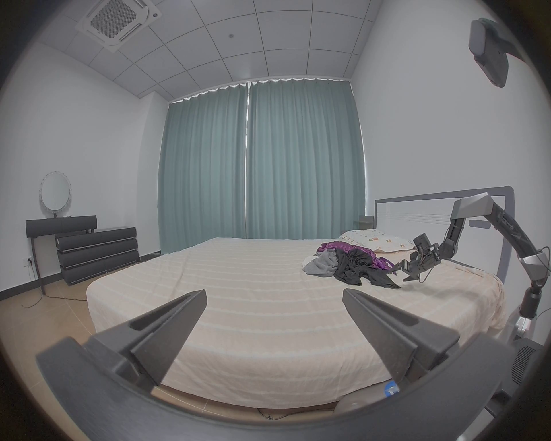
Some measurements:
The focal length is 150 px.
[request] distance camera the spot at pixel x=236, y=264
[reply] Approx. 34.2 in.
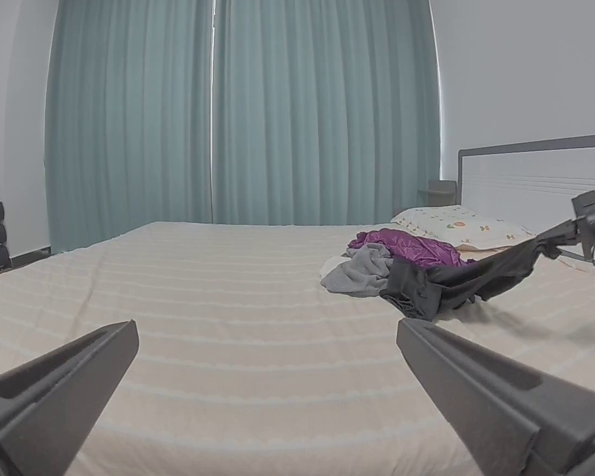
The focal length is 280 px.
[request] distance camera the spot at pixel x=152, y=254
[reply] Approx. 40.3 in.
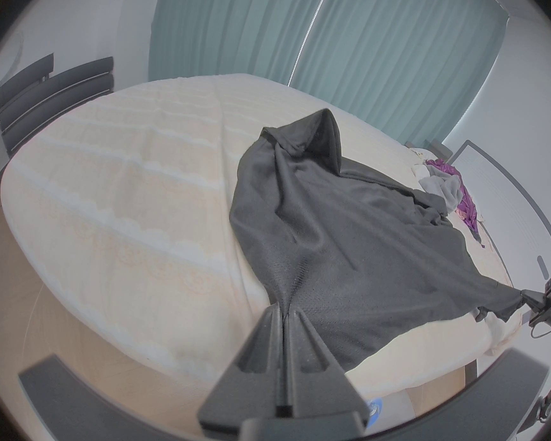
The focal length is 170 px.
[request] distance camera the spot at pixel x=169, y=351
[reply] Approx. 2.9 in.
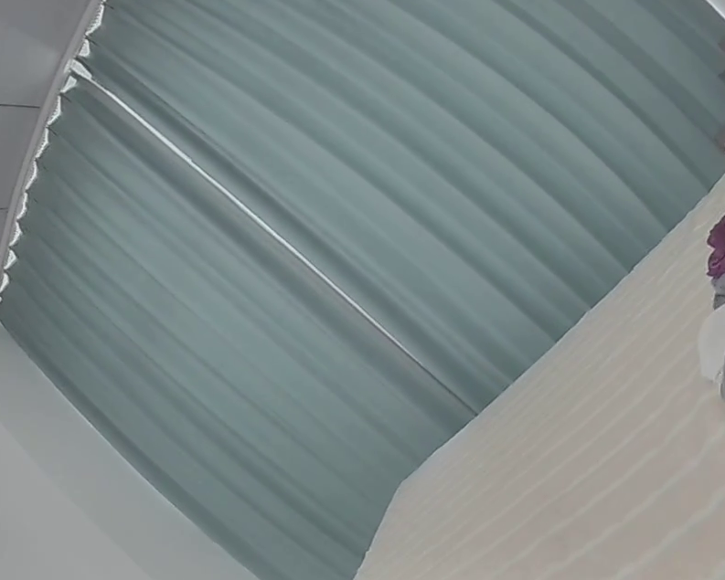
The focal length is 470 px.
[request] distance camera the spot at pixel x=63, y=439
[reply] Approx. 92.6 in.
